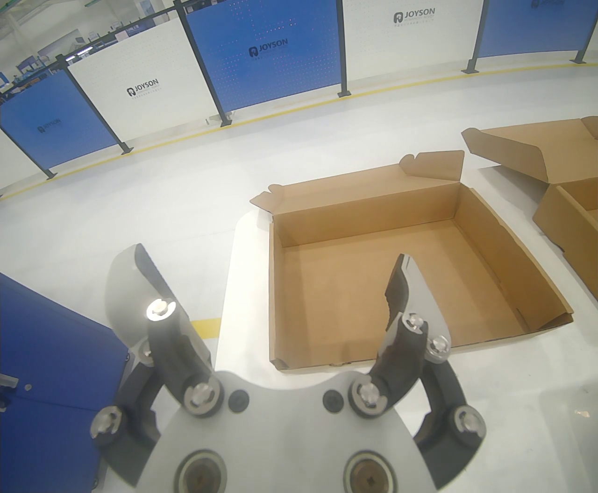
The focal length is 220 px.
how far between the spot at pixel (x=294, y=57) and the spot at pixel (x=261, y=159)
Give it in m. No need to be exact. Tell me briefly.
Best guess: 1.3 meters.
What distance is there between the spot at pixel (x=376, y=10) and the spot at pixel (x=223, y=125), in m? No need to be exact. Answer in a sentence.
It's about 2.2 meters.
How far does the camera sit from the spot at pixel (x=163, y=172), in m? No need to be exact. Tell me briefly.
About 2.5 meters from the camera.
Give me the range from the camera to the spot at pixel (x=294, y=57). Give it in m. No need to be exact. Answer in a sentence.
It's 2.5 meters away.
Where along the depth axis is the spot at pixel (x=515, y=228), counting from the camera, in m? No need to be exact. Answer in a sentence.
It's about 0.3 meters away.
Next: the spot at pixel (x=261, y=159) or the spot at pixel (x=223, y=125), which is closer to the camera? Answer in a sentence.
The spot at pixel (x=261, y=159) is in front.
I want to know how far the spot at pixel (x=376, y=10) is from the camera. Give it in m. No need to be exact. Tell me briefly.
Close to 2.1 meters.
